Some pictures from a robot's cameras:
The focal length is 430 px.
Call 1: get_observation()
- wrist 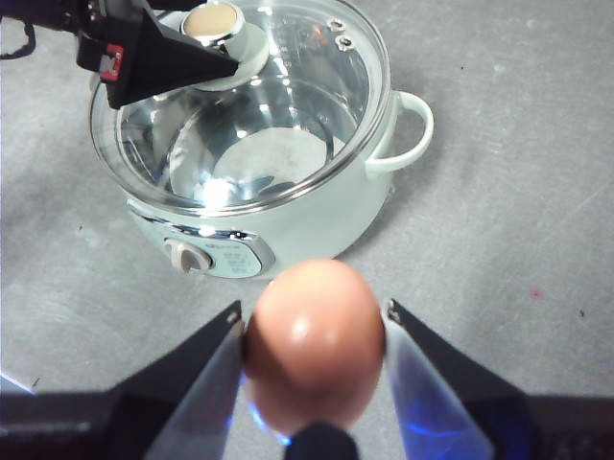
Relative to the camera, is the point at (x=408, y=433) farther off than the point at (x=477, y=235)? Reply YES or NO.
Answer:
NO
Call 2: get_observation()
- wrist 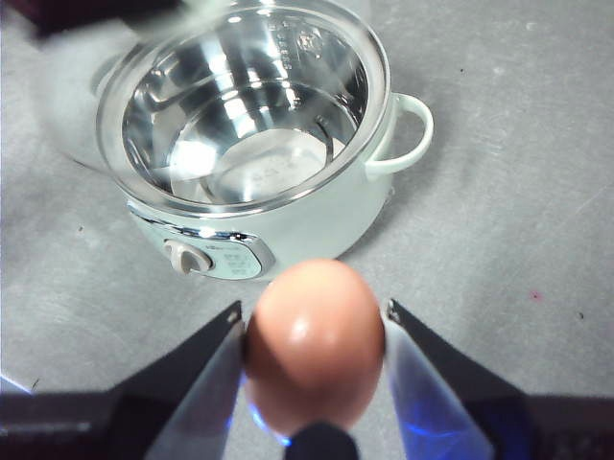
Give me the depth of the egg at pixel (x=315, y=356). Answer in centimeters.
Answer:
10.8 cm
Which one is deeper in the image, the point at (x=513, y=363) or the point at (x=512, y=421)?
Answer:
the point at (x=513, y=363)
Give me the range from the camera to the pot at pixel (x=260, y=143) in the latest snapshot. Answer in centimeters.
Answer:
45.5 cm
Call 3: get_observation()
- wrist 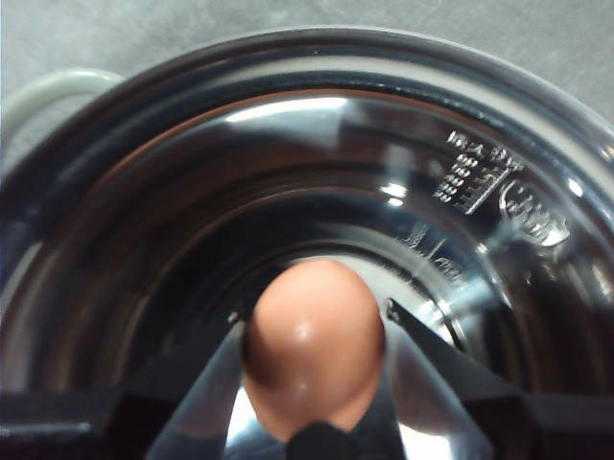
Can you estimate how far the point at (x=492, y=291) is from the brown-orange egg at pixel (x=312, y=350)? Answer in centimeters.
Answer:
11.7 cm
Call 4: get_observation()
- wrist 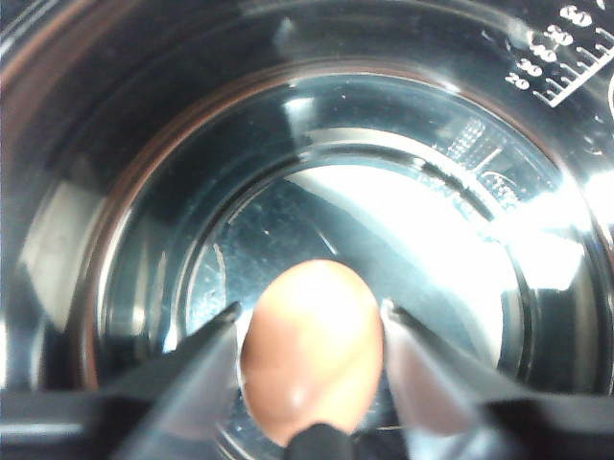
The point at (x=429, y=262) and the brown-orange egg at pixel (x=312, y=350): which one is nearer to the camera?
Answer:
the brown-orange egg at pixel (x=312, y=350)
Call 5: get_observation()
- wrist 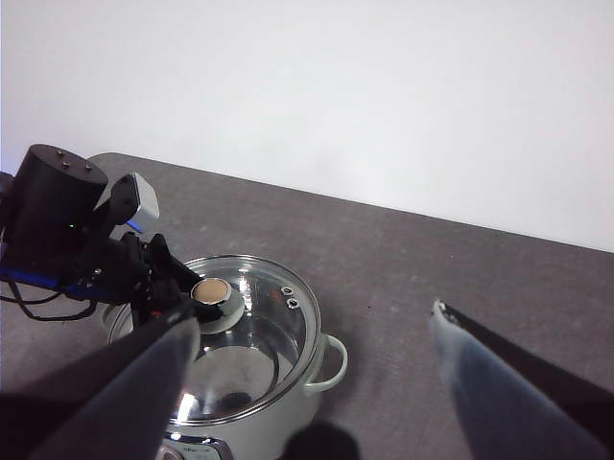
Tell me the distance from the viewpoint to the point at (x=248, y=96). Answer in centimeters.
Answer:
88.4 cm
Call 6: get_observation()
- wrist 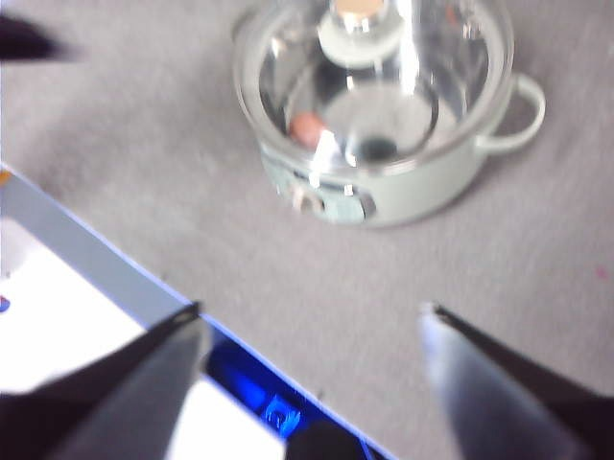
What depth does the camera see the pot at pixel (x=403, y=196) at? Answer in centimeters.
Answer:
38.0 cm
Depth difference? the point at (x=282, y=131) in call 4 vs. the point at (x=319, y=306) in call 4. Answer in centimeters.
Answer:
6.8 cm
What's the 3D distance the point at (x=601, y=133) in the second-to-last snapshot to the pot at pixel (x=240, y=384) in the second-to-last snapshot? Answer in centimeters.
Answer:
67.5 cm
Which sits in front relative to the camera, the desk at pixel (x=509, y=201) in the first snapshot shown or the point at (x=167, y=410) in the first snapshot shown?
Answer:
the point at (x=167, y=410) in the first snapshot shown
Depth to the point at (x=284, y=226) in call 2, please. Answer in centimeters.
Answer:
30.9 cm
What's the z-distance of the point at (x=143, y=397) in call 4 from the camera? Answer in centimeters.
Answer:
7.2 cm
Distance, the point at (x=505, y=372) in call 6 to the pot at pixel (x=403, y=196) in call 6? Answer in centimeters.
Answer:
30.0 cm
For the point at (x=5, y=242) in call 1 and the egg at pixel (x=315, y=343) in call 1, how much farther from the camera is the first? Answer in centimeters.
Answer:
36.2 cm
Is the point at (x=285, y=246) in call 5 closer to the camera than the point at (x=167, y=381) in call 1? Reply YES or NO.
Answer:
NO
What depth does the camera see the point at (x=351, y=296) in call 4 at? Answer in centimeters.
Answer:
11.8 cm
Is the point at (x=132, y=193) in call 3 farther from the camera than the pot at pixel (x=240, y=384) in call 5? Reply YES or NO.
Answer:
NO
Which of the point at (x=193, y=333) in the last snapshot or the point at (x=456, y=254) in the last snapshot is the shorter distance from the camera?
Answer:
the point at (x=193, y=333) in the last snapshot
